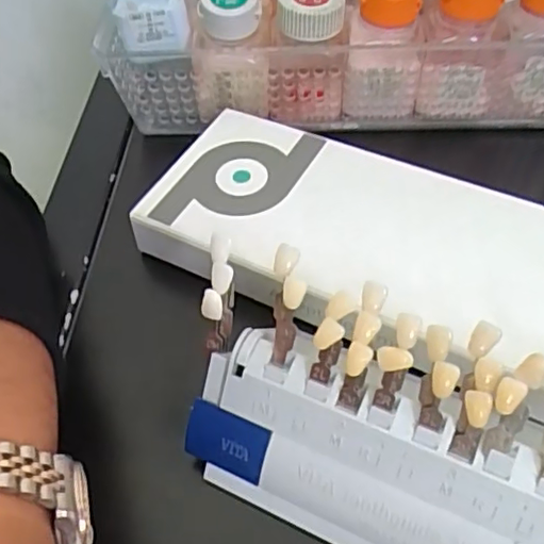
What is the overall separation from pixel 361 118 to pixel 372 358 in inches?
7.30

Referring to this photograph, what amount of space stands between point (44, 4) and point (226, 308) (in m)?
0.445

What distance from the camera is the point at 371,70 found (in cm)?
32.0

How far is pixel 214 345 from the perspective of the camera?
0.226m

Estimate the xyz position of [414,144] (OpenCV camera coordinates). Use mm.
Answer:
(82, -73, 356)

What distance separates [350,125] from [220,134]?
7.7 cm

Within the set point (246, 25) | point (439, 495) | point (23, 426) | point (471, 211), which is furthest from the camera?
point (246, 25)

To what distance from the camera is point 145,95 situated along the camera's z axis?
33.6cm

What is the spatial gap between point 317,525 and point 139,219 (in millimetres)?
153

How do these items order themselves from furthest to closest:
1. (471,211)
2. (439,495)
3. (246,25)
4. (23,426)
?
(246,25) > (471,211) > (439,495) > (23,426)

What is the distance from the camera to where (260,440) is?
22.2cm

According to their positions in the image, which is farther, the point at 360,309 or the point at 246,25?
the point at 246,25

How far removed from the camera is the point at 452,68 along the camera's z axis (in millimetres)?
318

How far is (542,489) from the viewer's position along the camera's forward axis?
0.617ft

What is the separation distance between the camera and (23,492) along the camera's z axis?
163 millimetres

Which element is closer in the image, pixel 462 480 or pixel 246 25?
pixel 462 480

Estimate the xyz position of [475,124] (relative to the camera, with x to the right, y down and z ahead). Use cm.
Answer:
(11.3, -8.3, 34.5)

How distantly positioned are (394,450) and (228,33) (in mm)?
224

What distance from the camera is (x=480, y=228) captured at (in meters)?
0.278

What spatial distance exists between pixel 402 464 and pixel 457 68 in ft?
0.689

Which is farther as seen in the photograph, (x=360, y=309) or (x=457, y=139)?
(x=457, y=139)

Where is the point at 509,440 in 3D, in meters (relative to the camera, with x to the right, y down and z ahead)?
(0.073, 0.052, 0.192)

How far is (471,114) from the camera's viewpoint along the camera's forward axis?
0.339m
